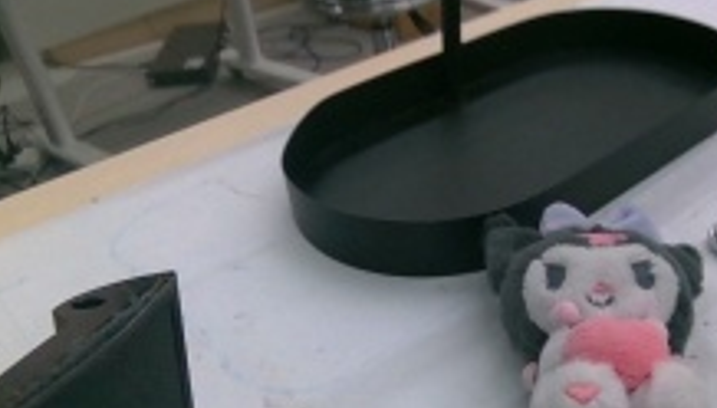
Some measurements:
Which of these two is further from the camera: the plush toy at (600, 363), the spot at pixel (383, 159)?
spot at pixel (383, 159)

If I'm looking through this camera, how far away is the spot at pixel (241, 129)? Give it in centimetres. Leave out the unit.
50.0

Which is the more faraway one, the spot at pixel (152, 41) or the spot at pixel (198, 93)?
spot at pixel (152, 41)

